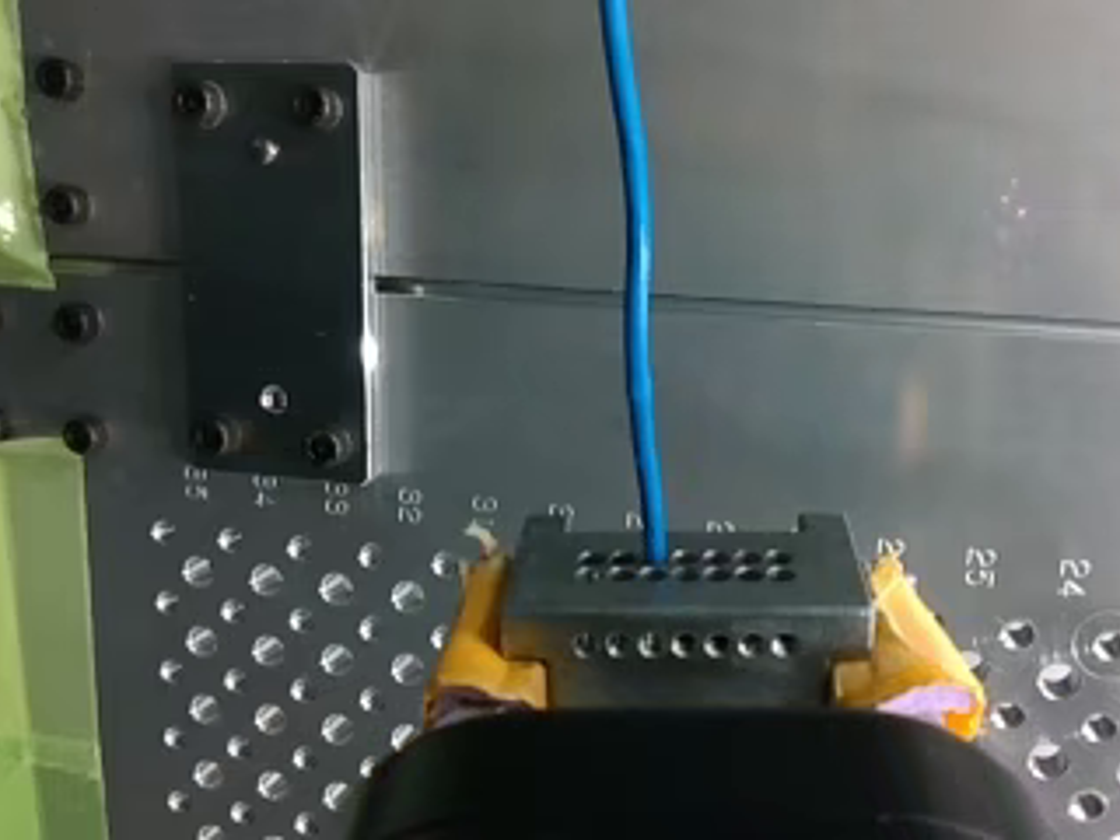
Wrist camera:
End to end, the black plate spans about 10 cm.
